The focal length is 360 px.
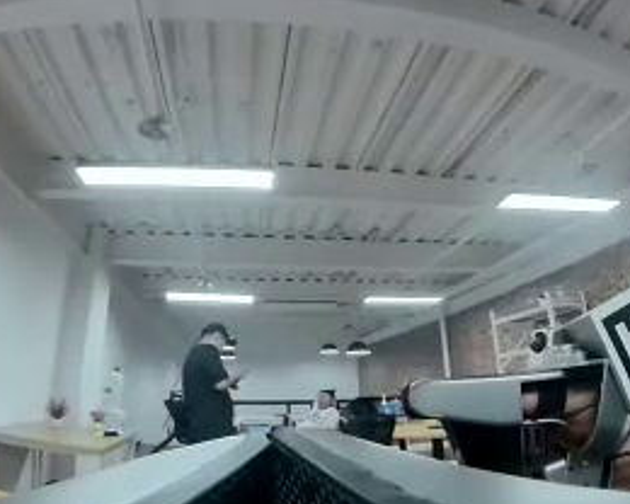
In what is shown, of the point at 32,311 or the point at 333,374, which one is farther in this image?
the point at 333,374

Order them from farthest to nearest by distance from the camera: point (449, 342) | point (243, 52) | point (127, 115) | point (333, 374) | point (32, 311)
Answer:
1. point (449, 342)
2. point (333, 374)
3. point (32, 311)
4. point (127, 115)
5. point (243, 52)

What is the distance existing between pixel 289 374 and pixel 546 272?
135.39 inches

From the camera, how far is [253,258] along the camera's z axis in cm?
421.3

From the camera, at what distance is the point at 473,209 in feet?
10.30

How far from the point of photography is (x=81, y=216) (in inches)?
134.85

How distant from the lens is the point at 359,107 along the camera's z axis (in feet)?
7.68

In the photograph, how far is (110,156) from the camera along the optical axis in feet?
8.62

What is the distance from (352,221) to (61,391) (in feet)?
11.65

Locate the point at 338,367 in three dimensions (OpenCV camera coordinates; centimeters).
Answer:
(32.1, 154.5, 481.1)

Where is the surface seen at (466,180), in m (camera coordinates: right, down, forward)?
(1.388, -0.644, 3.219)

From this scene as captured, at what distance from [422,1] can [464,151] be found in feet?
5.43

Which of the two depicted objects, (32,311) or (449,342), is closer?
(32,311)

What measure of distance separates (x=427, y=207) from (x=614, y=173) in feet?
6.35

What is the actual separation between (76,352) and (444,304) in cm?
485.8

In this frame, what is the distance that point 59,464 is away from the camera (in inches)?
110.87

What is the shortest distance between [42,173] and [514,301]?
549.4 cm

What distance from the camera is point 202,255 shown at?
4.08 m

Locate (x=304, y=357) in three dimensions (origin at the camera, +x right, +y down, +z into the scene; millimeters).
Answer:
(-133, 1402, 4761)

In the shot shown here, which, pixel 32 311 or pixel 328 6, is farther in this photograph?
pixel 32 311

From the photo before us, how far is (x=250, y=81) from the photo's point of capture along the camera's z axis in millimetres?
2060

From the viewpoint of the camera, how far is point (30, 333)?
2637 millimetres

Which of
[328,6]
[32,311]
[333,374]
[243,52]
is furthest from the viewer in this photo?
[333,374]
